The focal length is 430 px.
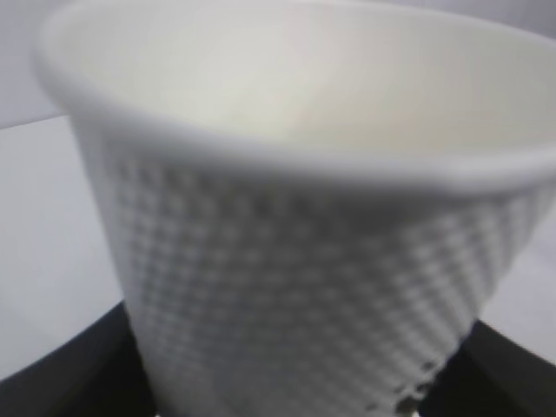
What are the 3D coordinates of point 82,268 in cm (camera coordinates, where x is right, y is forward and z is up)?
(-13.2, 29.2, -5.1)

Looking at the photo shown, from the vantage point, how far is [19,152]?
15.66 inches

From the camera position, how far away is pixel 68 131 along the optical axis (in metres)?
0.436

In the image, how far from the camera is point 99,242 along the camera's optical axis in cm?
31.4

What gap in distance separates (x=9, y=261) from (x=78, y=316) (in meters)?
0.073

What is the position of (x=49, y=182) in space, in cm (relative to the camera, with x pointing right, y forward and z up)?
(-19.5, 36.7, 1.0)

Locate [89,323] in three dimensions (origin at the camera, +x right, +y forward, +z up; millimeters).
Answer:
(-114, 259, -78)

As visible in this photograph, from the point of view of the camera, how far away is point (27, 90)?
0.423 metres

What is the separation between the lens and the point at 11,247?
0.995 feet

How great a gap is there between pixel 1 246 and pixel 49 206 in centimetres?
4.9

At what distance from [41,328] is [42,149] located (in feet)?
0.686

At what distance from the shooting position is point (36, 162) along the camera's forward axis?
0.388m

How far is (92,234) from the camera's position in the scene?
321 mm

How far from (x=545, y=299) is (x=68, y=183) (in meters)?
0.386

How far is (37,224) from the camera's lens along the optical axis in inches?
12.76

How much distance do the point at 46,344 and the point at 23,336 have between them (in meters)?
0.015

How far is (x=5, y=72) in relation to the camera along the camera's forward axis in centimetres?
40.2
